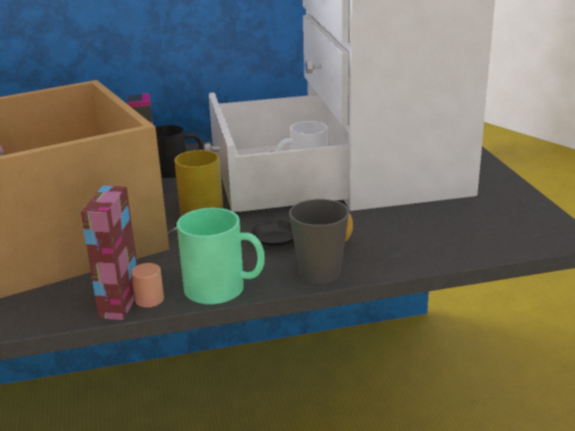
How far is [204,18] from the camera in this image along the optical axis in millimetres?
1637

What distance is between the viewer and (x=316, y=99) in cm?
161.4

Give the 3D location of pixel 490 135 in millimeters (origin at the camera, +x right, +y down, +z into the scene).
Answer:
(894, -355, 3347)

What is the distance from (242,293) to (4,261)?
0.360m

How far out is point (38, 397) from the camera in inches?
73.71

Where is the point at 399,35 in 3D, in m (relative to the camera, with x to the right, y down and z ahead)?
(0.186, -0.299, 1.259)

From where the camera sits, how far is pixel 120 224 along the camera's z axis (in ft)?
3.524

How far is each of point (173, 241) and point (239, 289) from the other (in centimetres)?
20.9

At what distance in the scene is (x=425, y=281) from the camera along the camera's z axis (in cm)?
118.3

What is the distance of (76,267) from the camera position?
1.207m

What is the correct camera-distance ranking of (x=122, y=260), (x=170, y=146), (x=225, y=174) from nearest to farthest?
(x=122, y=260) → (x=225, y=174) → (x=170, y=146)

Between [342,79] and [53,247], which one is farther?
[342,79]

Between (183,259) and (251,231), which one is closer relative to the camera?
(183,259)

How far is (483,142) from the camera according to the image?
3274mm

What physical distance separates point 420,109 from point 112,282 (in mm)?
611

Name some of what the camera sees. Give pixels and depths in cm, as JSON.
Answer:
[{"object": "box", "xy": [110, 250], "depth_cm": 104.6}]

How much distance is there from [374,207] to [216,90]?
0.524 meters

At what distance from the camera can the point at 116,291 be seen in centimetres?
107.7
